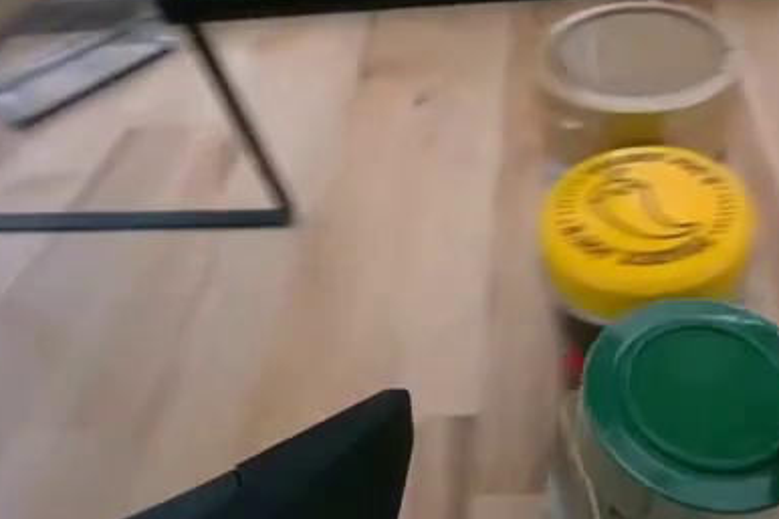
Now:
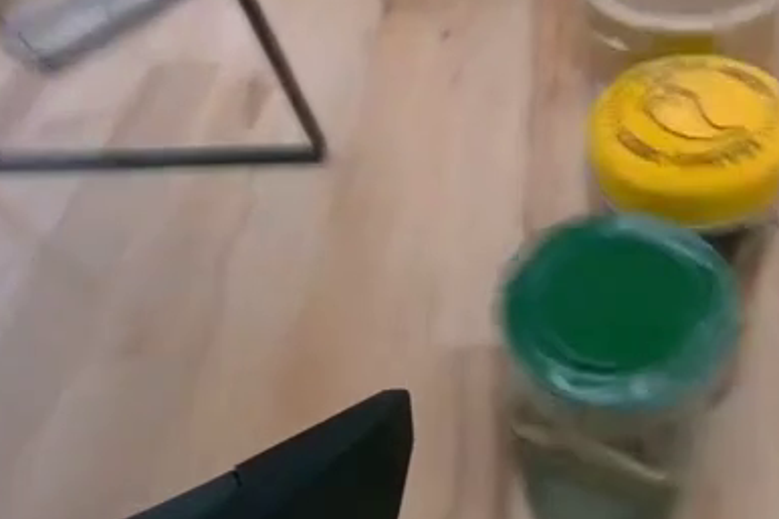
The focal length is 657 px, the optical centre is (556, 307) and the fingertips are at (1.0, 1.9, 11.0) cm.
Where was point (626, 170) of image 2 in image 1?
[578, 268]
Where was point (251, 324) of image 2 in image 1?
[209, 386]
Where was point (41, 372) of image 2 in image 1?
out of view
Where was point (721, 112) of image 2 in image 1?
[673, 206]
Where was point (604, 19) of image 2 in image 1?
[555, 99]
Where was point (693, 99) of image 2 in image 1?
[644, 192]
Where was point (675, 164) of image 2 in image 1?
[627, 262]
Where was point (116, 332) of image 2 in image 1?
[68, 391]
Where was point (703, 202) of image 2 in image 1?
[656, 299]
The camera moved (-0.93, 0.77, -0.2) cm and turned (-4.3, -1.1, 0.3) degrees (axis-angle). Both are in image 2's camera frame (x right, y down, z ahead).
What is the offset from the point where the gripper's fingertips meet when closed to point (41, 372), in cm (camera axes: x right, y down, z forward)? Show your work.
Same point in image 1: out of view, so can't triangulate
Depth by eye ≈ 25.5 cm
Right of the camera ≈ -20.3 cm
Down from the camera ≈ 2.6 cm
Offset = (right, down, depth) − fingertips = (-20.3, 2.6, 25.5) − (1.0, 1.9, 11.0) = (-21.3, 0.7, 14.5) cm
If I closed now, would that point be between the fingertips? no
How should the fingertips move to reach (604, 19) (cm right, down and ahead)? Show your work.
Same point in image 1: (555, 99)
Lens distortion: small
Corrected for the turn = (555, 99) rotated by (4.3, 1.1, -0.3) degrees = (567, 43)
Parallax in x = 567 − 604 = -37 px
Pixels from centre = 567 − 556 = 11 px
Depth = (focal length × move right − pixels from centre × move ahead) ÷ parallax = (657 × (-0.93) − 11 × (-0.2)) ÷ (-37) = (-611.01 − (-2.2)) ÷ (-37) = -608.81 ÷ (-37) = 16.5 cm
Right of the camera = (x − centre x) × depth ÷ focal length = (604 − 556) × 16.5 ÷ 657 = 1.2 cm
Down from the camera = (y − centre y) × depth ÷ focal length = (19 − 307) × 16.5 ÷ 657 = -7.2 cm
Offset = (right, down, depth) − fingertips = (1.2, -7.2, 16.5) − (1.0, 1.9, 11.0) = (0.2, -9.1, 5.5) cm
If I closed now, would that point be between the fingertips? no
